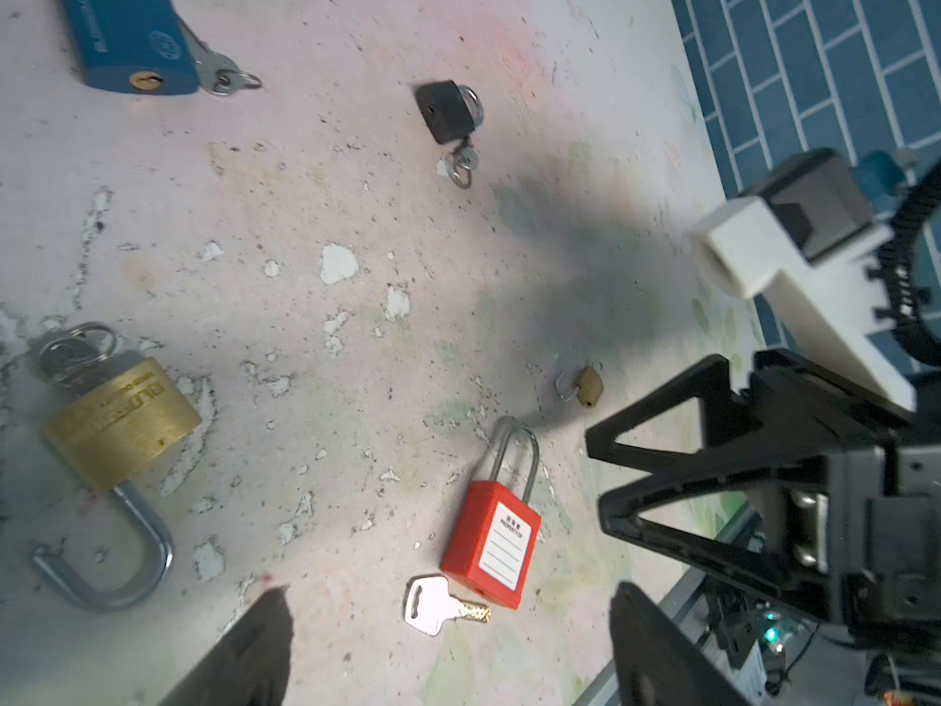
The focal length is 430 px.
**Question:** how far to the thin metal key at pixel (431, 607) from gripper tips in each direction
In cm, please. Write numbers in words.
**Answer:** Left: one centimetre / down: ten centimetres / forward: seven centimetres

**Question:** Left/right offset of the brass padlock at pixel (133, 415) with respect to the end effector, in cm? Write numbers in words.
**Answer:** Left: ten centimetres

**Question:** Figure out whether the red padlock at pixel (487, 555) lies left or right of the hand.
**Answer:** Right

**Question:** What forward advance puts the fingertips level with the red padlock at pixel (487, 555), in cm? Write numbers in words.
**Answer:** Eight centimetres

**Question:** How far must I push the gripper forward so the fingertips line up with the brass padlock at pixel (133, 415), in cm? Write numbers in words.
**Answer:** Six centimetres

